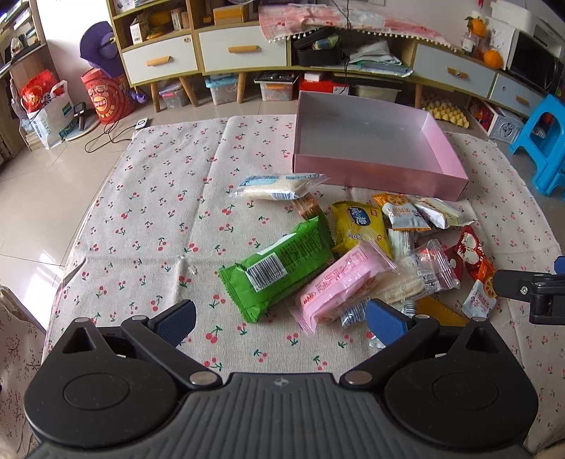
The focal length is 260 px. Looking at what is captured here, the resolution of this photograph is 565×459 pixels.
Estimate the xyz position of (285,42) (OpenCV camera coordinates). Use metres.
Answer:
(0.022, -0.786, 0.829)

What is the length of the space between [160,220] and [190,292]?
114mm

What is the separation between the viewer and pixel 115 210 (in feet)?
1.061

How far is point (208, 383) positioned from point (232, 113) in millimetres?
1185

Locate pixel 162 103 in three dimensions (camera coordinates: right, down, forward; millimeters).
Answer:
(-601, -701, 1125)

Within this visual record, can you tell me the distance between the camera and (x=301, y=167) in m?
0.313

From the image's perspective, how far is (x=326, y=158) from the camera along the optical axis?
0.974 feet

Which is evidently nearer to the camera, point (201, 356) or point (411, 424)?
point (411, 424)

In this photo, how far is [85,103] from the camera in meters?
1.089

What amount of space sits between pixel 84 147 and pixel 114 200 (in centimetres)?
114.9

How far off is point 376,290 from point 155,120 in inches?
50.23

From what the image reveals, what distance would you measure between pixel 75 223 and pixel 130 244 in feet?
2.531

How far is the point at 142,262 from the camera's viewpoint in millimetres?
274

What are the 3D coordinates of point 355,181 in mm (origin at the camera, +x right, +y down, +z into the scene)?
(97, -75, 323)

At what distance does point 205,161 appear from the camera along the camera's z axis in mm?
369

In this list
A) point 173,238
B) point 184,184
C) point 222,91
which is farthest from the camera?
point 222,91

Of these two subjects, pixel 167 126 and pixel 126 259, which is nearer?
pixel 126 259

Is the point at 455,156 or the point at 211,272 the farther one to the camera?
the point at 455,156

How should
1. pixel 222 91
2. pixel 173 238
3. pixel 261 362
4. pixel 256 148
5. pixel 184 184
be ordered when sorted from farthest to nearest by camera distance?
1. pixel 222 91
2. pixel 256 148
3. pixel 184 184
4. pixel 173 238
5. pixel 261 362

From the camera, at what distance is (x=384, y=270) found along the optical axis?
7.77 inches

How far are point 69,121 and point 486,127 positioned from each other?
241.4 centimetres

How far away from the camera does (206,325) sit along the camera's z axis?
235 mm

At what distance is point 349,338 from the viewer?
22.1 centimetres
